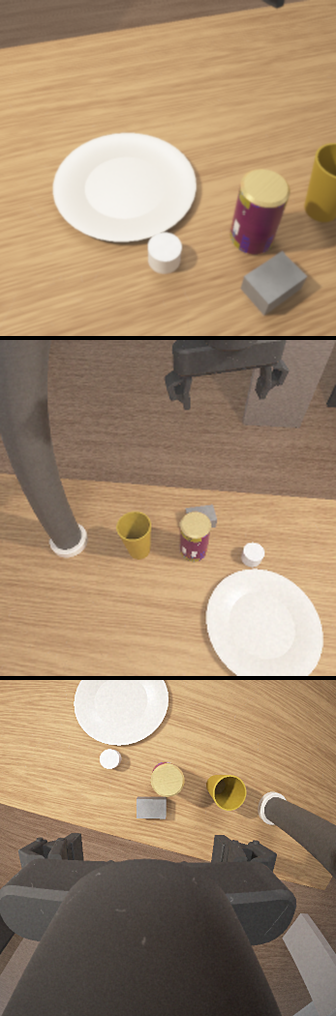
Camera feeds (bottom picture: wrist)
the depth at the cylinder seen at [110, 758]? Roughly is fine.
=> 48 cm
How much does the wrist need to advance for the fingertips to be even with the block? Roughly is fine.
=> 37 cm
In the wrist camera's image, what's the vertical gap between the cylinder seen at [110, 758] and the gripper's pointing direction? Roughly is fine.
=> 7 cm up
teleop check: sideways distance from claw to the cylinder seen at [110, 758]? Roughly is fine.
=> 9 cm left
